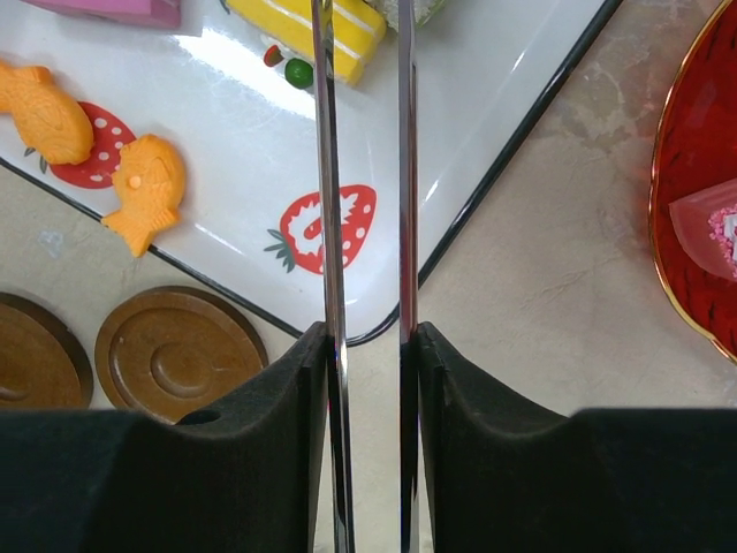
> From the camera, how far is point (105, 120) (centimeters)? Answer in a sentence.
I'd say 24.3 cm.
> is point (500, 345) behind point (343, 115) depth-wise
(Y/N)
Y.
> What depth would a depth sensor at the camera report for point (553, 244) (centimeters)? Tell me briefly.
Approximately 25.4 cm.
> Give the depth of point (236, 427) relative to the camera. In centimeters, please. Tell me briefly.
Roughly 6.5 cm from the viewpoint.
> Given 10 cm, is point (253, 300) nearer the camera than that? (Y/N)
N.
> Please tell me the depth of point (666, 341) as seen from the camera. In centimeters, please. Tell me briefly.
26.8 cm, roughly.
